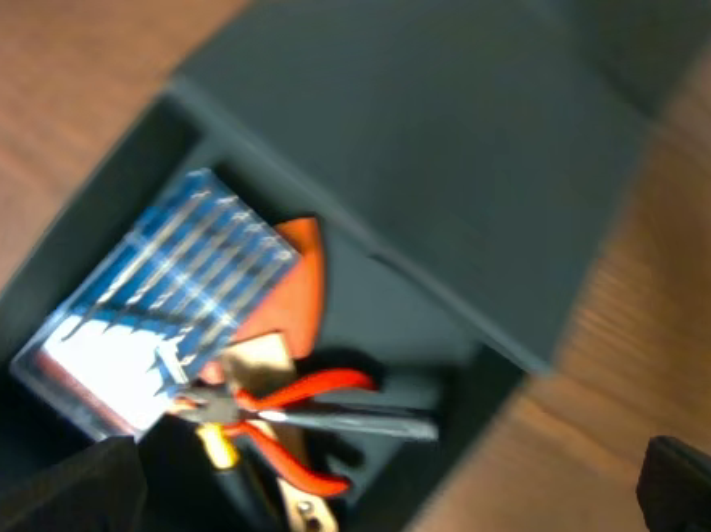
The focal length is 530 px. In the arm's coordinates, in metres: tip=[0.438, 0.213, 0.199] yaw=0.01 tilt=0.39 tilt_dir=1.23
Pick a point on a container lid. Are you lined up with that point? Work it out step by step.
Container lid: at (447, 113)
Spot straight below the gripper: (337, 328)
Gap right in the image ≈ 0.049 m
Gap up in the image ≈ 0.109 m
Image right, in the arm's axes = (cos(yaw), sin(yaw)) = (cos(0.01), sin(0.01)) = (1.000, 0.010)
Image up, in the arm's axes = (-sin(yaw), cos(yaw)) = (-0.010, 1.000)
Move = gap right × image right + gap up × image up = 0.049 × (1.000, 0.010) + 0.109 × (-0.010, 1.000) = (0.048, 0.109) m
Goal = tip + move = (0.438, 0.213) + (0.048, 0.109) = (0.486, 0.322) m
Length of the move = √(0.048² + 0.109²) = 0.119 m
Lined up (within 0.02 m)? 0.119 ≥ 0.02, so no
